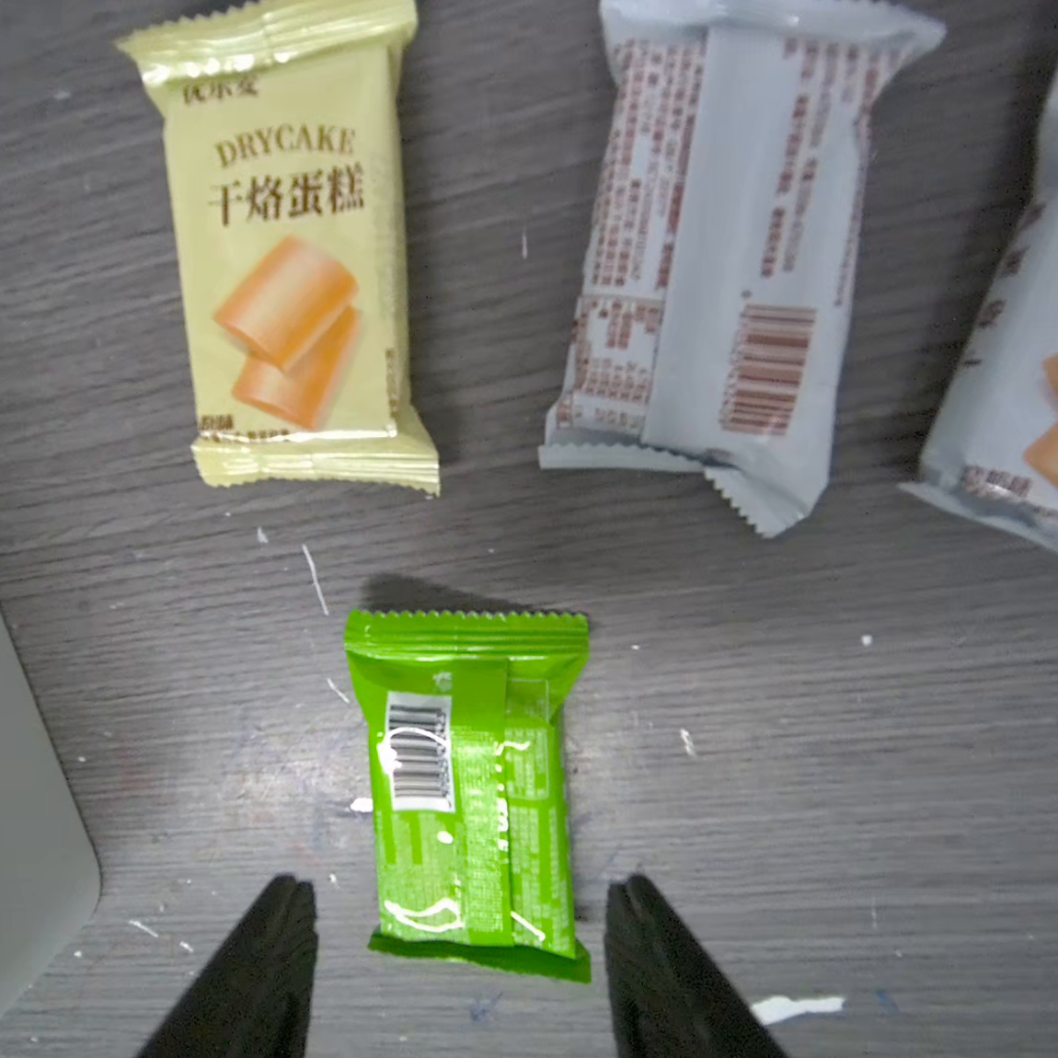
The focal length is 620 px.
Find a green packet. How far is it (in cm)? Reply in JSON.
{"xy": [463, 679], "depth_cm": 13.7}
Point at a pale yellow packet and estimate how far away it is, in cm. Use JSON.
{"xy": [273, 81], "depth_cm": 11.4}
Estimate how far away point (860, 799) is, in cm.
13.9
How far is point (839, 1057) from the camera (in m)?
0.154
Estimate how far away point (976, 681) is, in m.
0.130
